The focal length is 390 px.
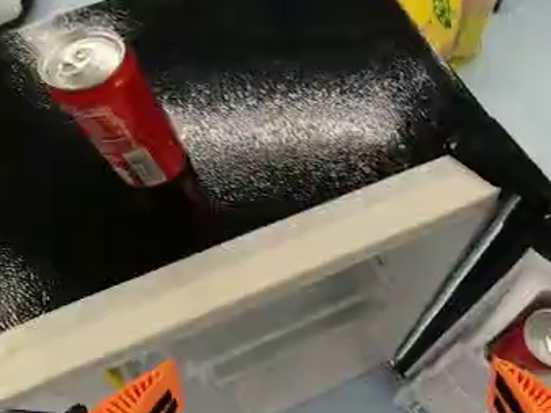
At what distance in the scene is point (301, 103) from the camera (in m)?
0.387

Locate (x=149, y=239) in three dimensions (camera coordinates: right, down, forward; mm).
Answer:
(-101, 29, 335)

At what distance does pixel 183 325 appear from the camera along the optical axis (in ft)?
0.948

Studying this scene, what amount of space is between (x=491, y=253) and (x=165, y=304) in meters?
0.296

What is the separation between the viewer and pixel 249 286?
0.294 m

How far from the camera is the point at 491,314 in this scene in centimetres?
33.5

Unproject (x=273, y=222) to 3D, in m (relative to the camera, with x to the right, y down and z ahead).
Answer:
(-0.001, 0.014, 0.322)

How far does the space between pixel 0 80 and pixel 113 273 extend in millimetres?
262

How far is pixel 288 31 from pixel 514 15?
1624mm

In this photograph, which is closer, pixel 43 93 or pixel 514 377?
pixel 514 377

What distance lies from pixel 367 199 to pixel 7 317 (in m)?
0.292

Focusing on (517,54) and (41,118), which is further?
(517,54)

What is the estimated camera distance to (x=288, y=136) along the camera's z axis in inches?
14.57

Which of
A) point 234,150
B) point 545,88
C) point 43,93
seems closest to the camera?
point 234,150

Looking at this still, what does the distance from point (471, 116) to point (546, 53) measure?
1525mm

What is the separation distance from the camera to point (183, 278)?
1.008 feet

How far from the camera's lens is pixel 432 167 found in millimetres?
327

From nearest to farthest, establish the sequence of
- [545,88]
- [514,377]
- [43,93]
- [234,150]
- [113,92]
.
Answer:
[514,377] < [113,92] < [234,150] < [43,93] < [545,88]

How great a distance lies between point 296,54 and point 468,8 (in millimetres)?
1191

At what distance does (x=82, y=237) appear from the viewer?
34.5cm

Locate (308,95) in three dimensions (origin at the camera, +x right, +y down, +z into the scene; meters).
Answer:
(0.033, -0.101, 0.392)

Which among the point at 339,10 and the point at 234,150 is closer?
the point at 234,150

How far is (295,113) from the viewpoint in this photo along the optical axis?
0.382 meters
